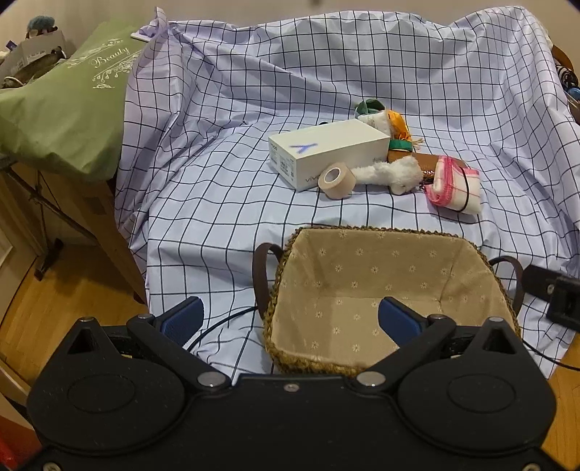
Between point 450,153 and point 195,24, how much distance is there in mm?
684

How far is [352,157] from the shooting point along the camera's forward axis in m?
0.403

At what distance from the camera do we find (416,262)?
0.324 meters

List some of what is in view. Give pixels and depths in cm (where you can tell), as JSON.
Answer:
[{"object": "green cushion", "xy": [62, 109]}, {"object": "pink-edged rolled towel", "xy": [455, 185], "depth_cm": 30.6}, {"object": "woven basket", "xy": [395, 237], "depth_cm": 32.0}, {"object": "white box", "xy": [326, 152], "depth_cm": 37.3}, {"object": "blue checked cloth", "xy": [254, 109], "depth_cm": 59.7}, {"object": "tape roll", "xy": [337, 180], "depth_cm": 35.7}]

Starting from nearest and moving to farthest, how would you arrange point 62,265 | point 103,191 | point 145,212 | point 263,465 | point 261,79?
point 263,465 < point 145,212 < point 103,191 < point 261,79 < point 62,265

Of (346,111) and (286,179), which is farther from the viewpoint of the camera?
(346,111)

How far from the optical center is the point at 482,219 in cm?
32.4

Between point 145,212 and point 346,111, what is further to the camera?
point 346,111

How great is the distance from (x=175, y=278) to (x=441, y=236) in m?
0.366

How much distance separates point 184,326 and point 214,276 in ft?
0.862

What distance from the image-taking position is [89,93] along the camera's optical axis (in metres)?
0.310

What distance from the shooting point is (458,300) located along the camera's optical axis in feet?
0.960

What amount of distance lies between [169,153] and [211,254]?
0.231 meters

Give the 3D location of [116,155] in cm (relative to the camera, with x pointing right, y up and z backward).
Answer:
(-27.7, 12.8, -34.5)

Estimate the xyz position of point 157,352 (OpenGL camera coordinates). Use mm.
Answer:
(-40, -34, -67)

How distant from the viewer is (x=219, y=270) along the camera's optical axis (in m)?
0.360

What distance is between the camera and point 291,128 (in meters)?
0.555

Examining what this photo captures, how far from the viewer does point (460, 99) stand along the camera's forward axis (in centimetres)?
48.8
